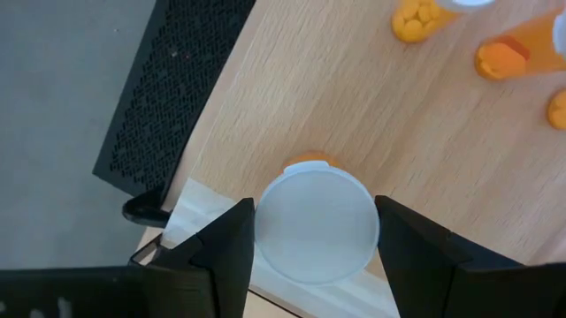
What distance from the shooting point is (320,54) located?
15.1cm

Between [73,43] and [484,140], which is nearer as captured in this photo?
[484,140]

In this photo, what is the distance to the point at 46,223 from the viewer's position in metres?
1.116

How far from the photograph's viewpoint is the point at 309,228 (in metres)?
0.098

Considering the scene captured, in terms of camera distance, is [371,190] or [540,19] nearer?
[540,19]

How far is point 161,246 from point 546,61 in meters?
0.210

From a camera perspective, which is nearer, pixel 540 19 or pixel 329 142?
pixel 540 19

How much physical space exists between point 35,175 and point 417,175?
141.3cm

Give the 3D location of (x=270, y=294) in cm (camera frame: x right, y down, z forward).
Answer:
(-1.0, 8.3, 17.7)

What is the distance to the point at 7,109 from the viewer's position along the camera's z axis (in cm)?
107.3

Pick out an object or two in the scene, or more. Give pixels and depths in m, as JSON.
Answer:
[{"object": "orange medicine bottle", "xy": [311, 220], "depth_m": 0.098}]

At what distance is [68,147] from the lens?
1071mm

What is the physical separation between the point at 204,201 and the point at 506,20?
0.185 metres

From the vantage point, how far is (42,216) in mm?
1116

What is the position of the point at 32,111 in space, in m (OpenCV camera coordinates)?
(-0.955, -0.189, 1.067)

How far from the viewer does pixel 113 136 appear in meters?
0.625

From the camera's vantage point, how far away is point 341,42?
0.149 metres

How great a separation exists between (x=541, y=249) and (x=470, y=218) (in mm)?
43
